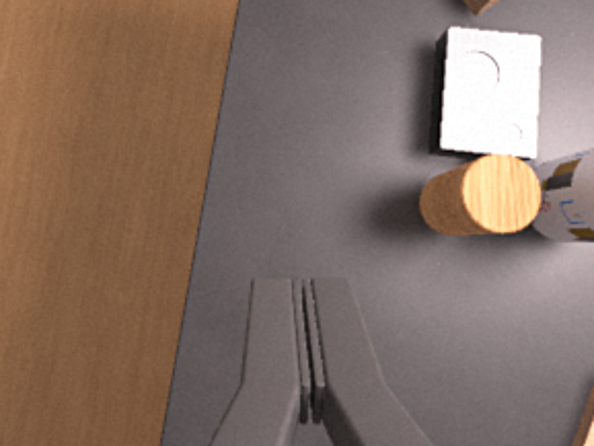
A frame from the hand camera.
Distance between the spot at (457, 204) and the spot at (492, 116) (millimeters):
95
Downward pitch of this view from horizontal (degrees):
84
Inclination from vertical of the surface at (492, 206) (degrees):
90
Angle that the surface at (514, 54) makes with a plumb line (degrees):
90
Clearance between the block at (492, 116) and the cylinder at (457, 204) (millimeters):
13
